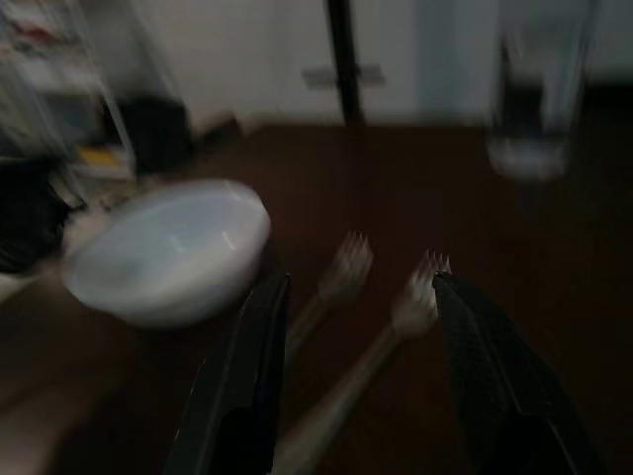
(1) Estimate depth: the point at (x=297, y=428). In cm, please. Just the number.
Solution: 19.9
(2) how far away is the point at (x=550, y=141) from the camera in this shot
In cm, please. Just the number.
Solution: 32.8
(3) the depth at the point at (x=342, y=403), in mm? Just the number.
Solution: 205
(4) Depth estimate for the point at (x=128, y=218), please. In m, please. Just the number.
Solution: 0.344
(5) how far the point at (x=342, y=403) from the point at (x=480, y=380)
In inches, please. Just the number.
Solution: 5.6
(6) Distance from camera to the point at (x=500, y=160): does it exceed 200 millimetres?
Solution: yes
